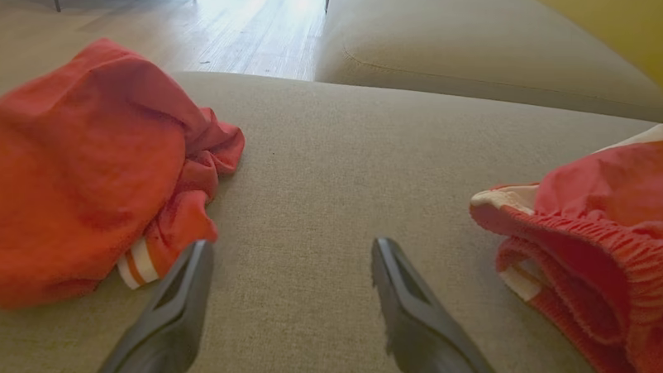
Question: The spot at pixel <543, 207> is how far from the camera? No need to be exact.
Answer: It's about 0.21 meters away.

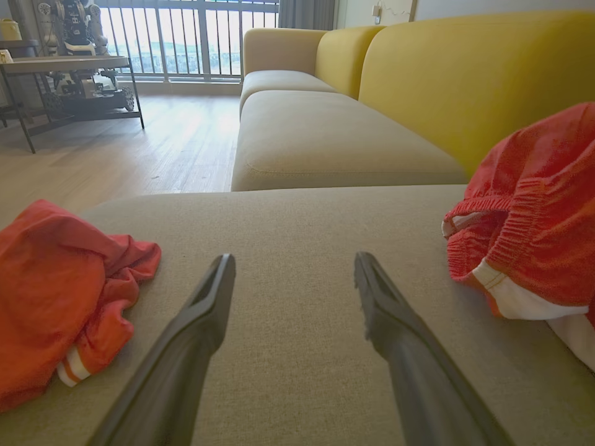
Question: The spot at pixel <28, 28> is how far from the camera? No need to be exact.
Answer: It's about 2.47 meters away.

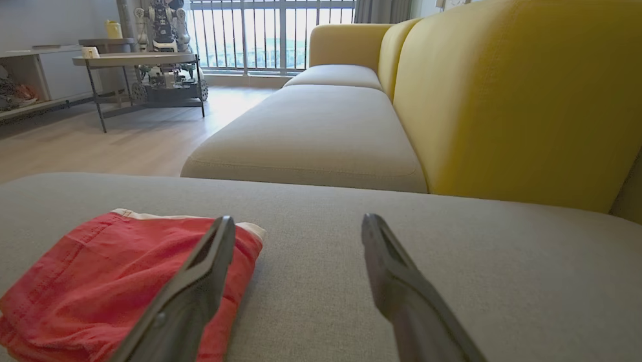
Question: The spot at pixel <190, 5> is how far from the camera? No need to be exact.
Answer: It's about 3.84 meters away.

